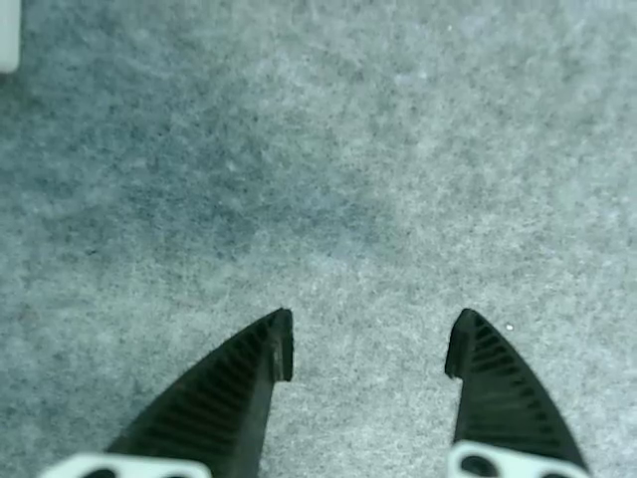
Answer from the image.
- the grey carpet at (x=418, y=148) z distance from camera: 14 centimetres
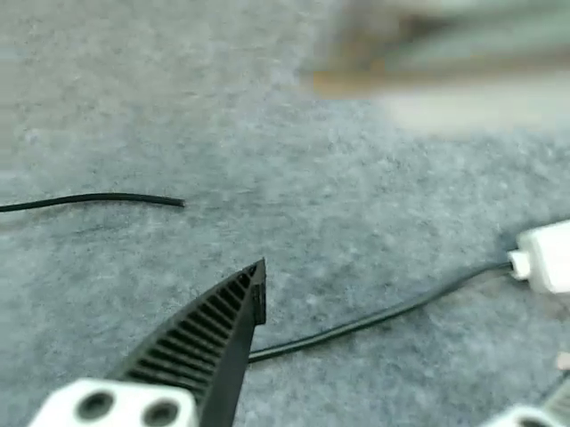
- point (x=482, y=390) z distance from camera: 17 centimetres
